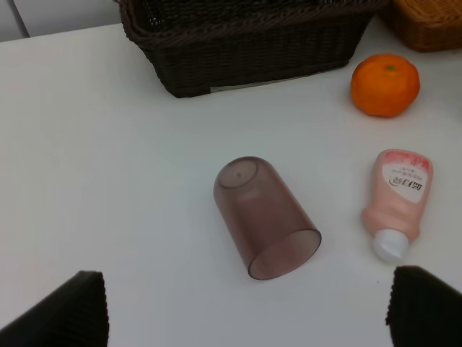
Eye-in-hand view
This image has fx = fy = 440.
Question: Would rotating the camera to the left push the pink bottle at <403, 173> further from the centre of view?
[A] no [B] yes
Answer: B

Question: With pixel rows counted downward from the top edge, which has the smaller row number, the orange at <385, 83> or the pink bottle at <403, 173>?
[A] the pink bottle [B] the orange
Answer: B

